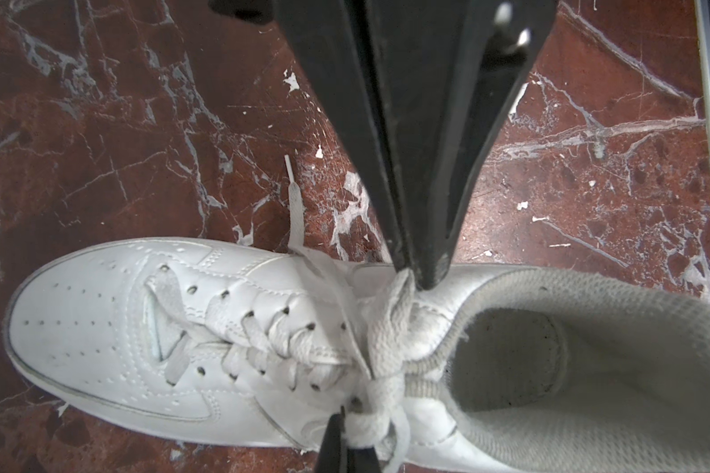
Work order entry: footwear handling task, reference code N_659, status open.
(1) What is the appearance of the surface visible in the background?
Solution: Reddish-brown with pale, marble-like veins
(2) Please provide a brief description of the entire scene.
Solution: A white lace-up shoe lies on its base across the lower part of the view, with its toe pointing to the left, on a reddish-brown surface with pale veining. A dark gripper jaw extends down from the top of the image to the laces, and another dark tip is visible at the bottom edge. Small pale flecks are scattered over the surface.
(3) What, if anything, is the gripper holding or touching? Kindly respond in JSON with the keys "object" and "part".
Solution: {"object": "white shoe", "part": "laces"}
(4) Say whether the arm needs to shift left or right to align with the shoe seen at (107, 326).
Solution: Left.
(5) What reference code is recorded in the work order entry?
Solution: N_659
